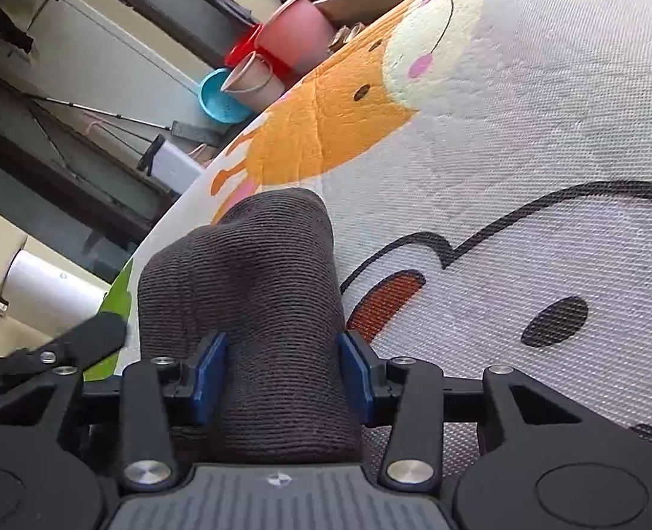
What's the camera's distance to point (134, 204) in mm? -> 2555 mm
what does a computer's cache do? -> It keeps frequently used data close at hand so it can be accessed faster.
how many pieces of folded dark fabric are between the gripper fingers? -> There is one piece of folded dark fabric between the fingers.
Who's closer to the camera, point (258, 104) or point (368, 288)? -> point (368, 288)
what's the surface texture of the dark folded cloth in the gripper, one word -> Ribbed
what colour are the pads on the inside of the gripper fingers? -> Dark blue
Is the mat near (543, 129) out past 58 mm from the camera? -> yes
